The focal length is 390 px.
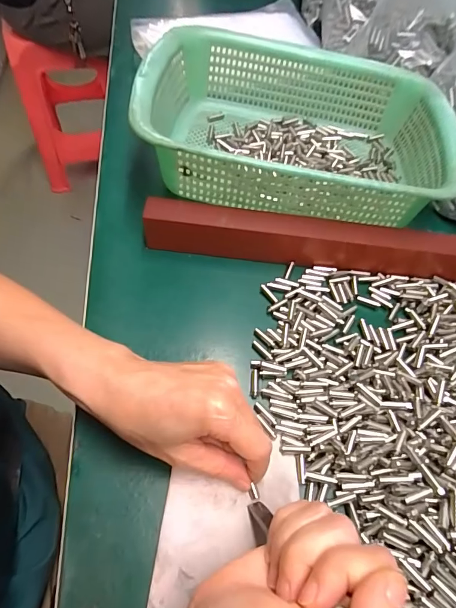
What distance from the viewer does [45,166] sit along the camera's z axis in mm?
1467

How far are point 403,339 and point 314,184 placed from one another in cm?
15.2

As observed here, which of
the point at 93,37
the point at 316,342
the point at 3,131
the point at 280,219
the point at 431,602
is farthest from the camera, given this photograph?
the point at 3,131

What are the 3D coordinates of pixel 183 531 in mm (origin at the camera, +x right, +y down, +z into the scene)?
(-27, 140, 227)

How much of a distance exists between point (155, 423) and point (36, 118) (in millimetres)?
1439

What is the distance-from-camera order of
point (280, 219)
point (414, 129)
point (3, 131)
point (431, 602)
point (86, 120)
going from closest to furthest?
1. point (431, 602)
2. point (280, 219)
3. point (414, 129)
4. point (3, 131)
5. point (86, 120)

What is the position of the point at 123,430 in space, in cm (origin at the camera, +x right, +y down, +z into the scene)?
(-6.0, 7.5, 22.2)

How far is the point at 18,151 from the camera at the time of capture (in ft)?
4.83

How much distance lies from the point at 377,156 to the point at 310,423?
333 millimetres

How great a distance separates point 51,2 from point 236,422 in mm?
1216

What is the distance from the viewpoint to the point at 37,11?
3.466 ft

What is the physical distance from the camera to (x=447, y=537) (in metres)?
0.21

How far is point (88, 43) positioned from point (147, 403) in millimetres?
1258

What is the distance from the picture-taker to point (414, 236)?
13.43 inches

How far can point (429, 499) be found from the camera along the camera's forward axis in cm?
23.3

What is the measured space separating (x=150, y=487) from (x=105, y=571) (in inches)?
1.98

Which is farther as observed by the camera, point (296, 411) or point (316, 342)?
point (316, 342)

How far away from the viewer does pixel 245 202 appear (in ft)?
1.20

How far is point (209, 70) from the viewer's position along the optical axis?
0.46m

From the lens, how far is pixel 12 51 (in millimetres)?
1183

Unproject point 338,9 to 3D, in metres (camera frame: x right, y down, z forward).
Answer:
(0.157, -0.402, 0.563)

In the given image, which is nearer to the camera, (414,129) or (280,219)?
(280,219)

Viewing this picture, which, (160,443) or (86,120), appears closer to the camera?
(160,443)
